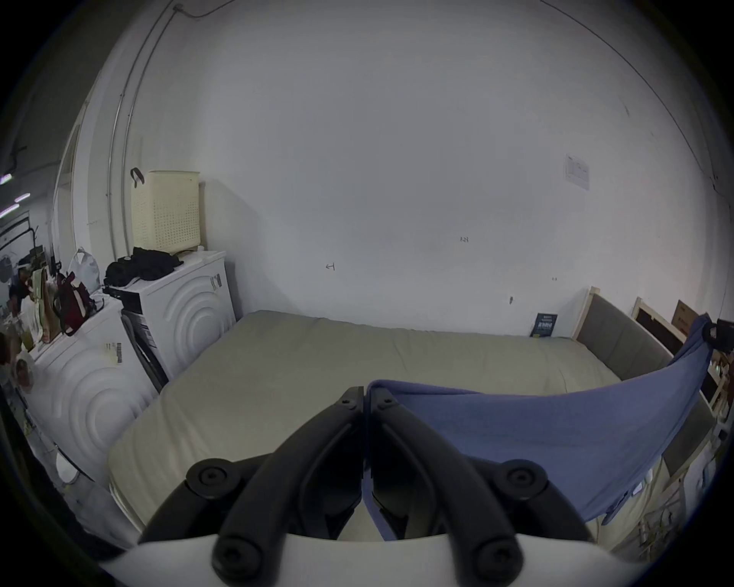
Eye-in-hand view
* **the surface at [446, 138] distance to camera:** 77cm
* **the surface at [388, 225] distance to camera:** 97cm
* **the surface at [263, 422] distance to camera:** 52cm
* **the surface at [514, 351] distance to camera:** 88cm
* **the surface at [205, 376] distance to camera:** 63cm
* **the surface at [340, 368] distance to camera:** 78cm
